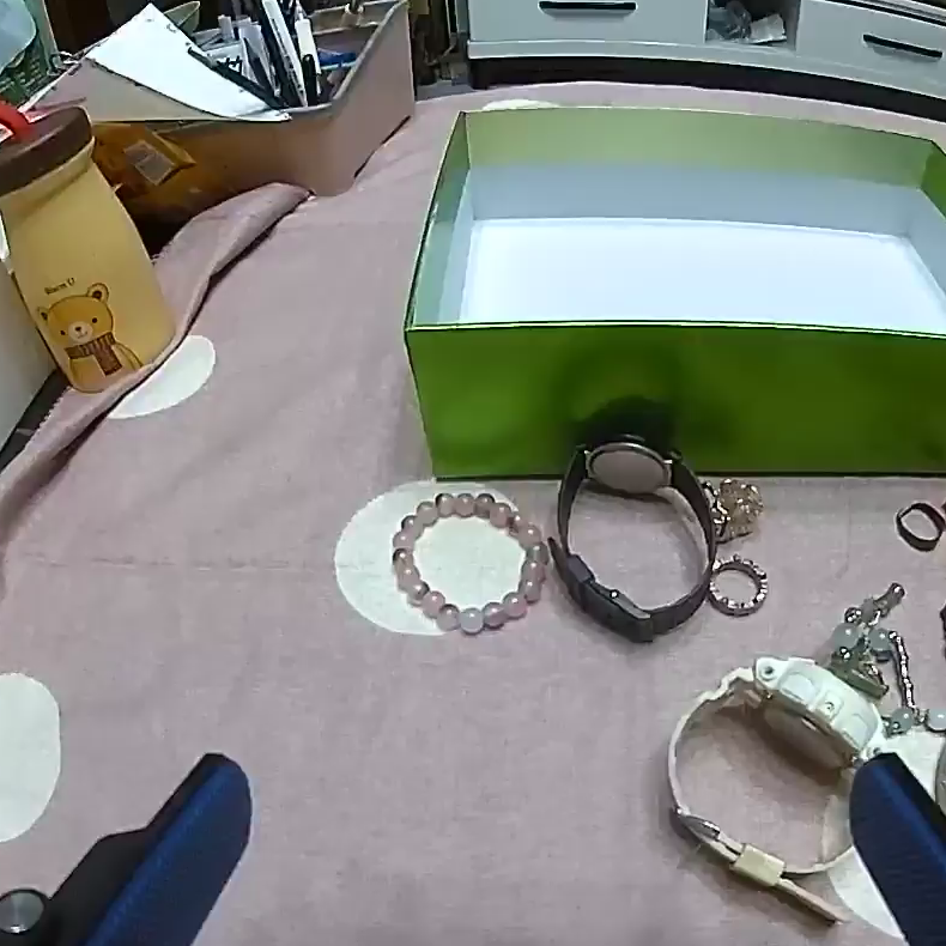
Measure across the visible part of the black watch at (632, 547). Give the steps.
True span ≈ 6.6 cm
Edges: (615, 632), (654, 448)
Span in pixels = √((654 - 615)² + (632 - 448)²) = 188 px
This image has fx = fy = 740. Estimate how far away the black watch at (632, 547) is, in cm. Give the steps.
Distance from the camera = focal length × true span / span in pixels = 740 × 6.6 / 188 = 26.0 cm
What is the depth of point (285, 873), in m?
0.196
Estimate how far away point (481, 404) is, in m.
0.252
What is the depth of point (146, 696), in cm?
23.0
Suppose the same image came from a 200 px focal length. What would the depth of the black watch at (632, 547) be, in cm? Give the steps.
Distance from the camera = focal length × true span / span in pixels = 200 × 6.6 / 188 = 7.0 cm
